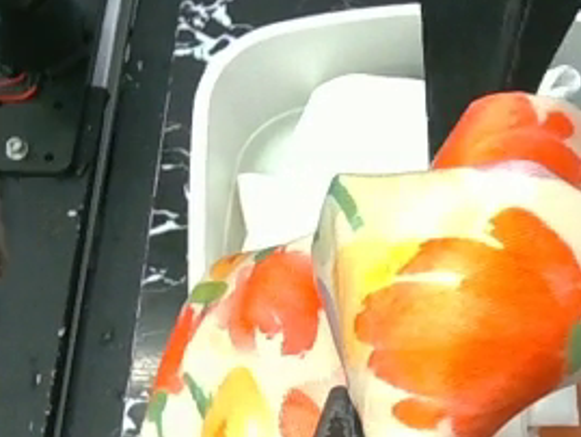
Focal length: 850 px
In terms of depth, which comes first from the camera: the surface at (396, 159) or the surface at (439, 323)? The surface at (439, 323).
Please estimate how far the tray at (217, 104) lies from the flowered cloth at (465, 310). Roughly 16.9 inches.
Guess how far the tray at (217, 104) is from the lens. Roughly 20.2 inches.
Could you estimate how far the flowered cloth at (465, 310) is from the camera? Roughly 3.8 inches.
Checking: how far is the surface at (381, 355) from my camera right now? Roughly 3.9 inches.
